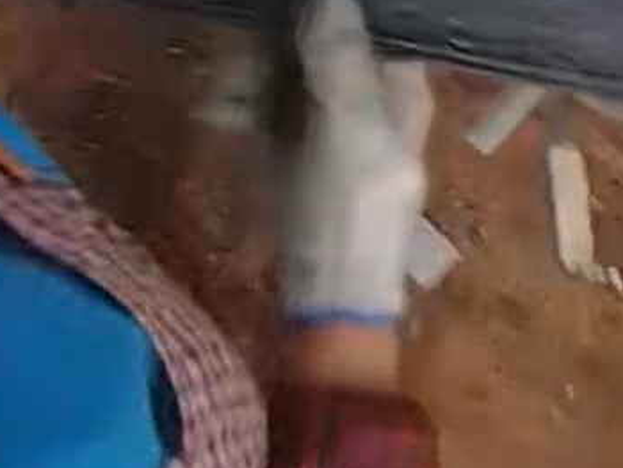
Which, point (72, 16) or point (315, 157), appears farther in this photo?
point (72, 16)

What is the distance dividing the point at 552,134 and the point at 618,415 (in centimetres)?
17.8

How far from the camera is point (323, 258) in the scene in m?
0.423

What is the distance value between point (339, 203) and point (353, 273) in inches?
1.32

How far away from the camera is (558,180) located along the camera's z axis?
61.6 centimetres

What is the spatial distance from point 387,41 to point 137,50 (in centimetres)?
24.0

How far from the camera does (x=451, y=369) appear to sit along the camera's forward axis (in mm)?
611

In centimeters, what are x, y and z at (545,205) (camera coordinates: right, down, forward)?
(14.7, -1.8, 63.3)

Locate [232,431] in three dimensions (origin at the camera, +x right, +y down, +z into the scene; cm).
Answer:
(-2.5, 6.2, 32.8)

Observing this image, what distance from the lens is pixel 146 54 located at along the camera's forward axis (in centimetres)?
63.8

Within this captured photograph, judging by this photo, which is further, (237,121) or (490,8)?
(237,121)

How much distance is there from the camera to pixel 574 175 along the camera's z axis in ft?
2.015

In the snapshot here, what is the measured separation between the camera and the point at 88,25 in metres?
0.636

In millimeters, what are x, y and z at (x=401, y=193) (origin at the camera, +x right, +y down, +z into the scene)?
(38, -17, 425)

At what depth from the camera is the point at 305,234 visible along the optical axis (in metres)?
0.419

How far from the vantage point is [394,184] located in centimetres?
41.8

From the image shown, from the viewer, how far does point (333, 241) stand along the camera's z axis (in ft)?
1.378

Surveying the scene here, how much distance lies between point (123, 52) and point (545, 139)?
0.270 metres

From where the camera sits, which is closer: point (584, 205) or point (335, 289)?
point (335, 289)

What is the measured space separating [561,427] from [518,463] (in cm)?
3.6

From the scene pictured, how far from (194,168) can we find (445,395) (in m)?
0.211
